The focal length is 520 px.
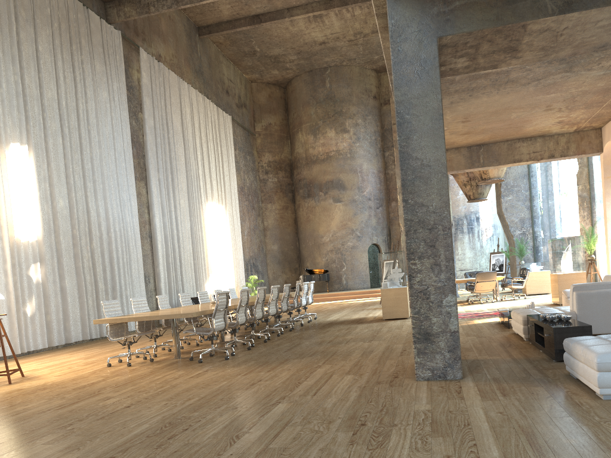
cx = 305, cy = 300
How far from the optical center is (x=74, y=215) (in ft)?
41.1

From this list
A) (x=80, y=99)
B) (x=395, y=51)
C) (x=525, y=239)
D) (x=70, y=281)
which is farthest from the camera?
(x=525, y=239)

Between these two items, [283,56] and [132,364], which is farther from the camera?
[283,56]

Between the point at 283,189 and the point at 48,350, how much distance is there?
60.7ft

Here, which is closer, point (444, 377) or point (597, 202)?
point (444, 377)

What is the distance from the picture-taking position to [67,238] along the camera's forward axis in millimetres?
12310

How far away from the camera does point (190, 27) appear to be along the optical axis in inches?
804

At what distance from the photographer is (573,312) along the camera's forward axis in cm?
698

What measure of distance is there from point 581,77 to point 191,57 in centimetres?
1609

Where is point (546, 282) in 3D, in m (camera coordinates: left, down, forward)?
(-7.41, -0.52, 16.09)

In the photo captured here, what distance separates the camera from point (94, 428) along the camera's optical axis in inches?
173

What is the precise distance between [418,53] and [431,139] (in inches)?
32.6

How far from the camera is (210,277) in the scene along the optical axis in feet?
66.1

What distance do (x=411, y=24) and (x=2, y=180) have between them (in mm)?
8907

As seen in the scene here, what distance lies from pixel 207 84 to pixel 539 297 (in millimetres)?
15424

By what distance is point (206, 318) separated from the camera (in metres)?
10.5

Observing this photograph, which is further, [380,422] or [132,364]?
[132,364]

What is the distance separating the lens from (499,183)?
60.5ft

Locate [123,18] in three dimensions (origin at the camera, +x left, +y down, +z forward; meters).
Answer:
(5.11, -7.91, 14.71)

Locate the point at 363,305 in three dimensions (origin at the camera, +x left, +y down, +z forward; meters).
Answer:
(-2.08, 0.18, 18.73)

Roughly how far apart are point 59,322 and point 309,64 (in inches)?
759

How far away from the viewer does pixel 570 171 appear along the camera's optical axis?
38265 mm

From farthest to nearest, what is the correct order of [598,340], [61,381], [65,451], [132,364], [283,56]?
[283,56], [132,364], [61,381], [598,340], [65,451]
